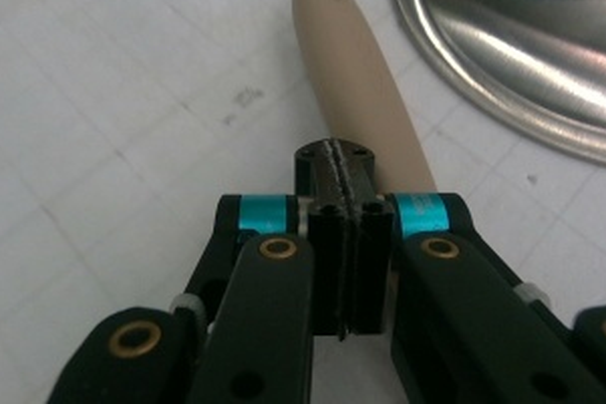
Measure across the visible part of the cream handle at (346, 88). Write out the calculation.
Physical size ≈ 1.9 cm
Opposite edges: (319, 100), (390, 70)
Size in pixels = √((390 − 319)² + (100 − 70)²) = 77 px
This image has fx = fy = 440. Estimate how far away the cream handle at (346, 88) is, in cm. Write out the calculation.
Depth = focal length × physical size / size in pixels = 440 × 1.9 / 77 = 10.9 cm
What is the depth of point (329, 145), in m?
0.09
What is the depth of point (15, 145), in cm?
12.9
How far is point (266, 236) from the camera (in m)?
0.07
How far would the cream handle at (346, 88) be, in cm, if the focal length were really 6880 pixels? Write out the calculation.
Depth = focal length × physical size / size in pixels = 6880 × 1.9 / 77 = 169.8 cm
